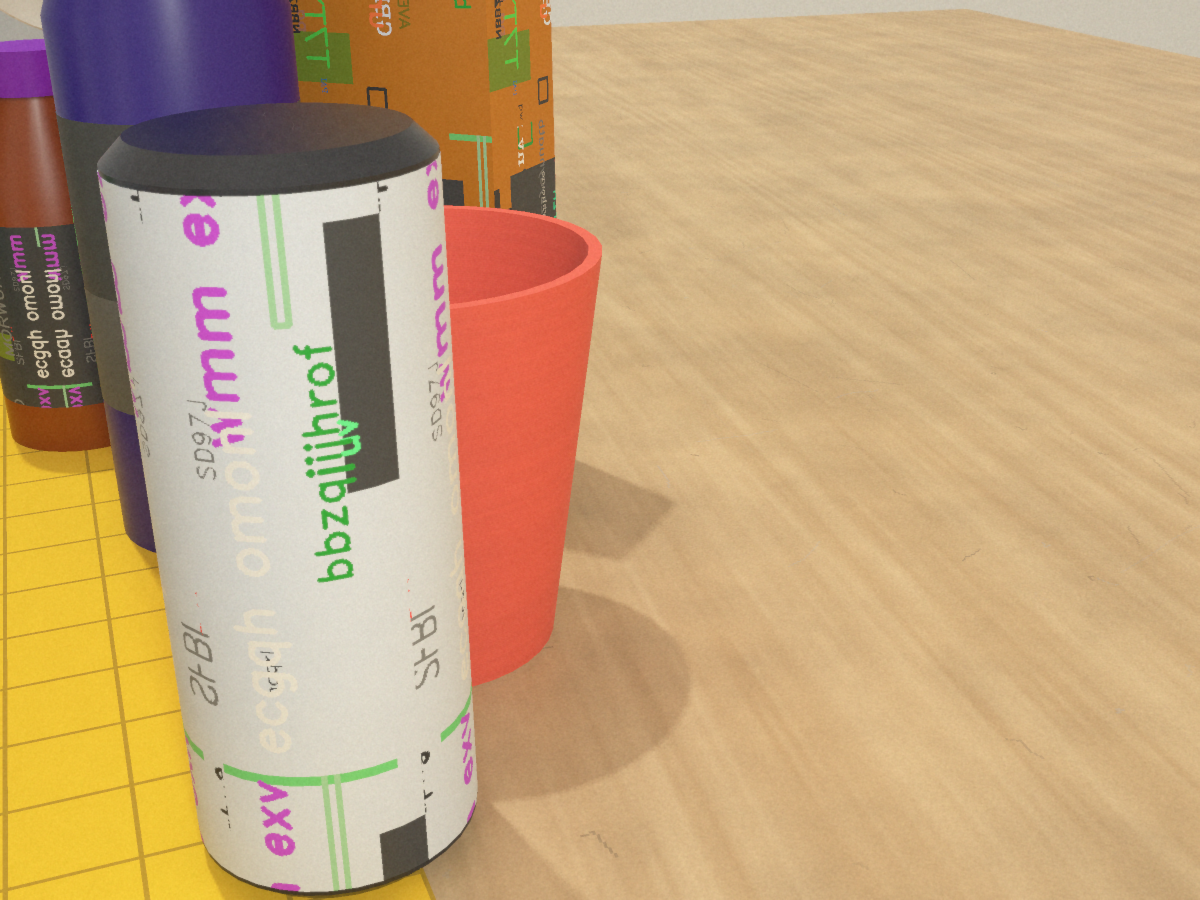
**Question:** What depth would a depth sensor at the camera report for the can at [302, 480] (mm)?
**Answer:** 218 millimetres.

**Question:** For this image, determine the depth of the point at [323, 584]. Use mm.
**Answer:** 225 millimetres.

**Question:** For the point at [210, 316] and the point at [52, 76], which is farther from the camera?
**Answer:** The point at [52, 76].

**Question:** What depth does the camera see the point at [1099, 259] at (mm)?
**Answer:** 633 millimetres.

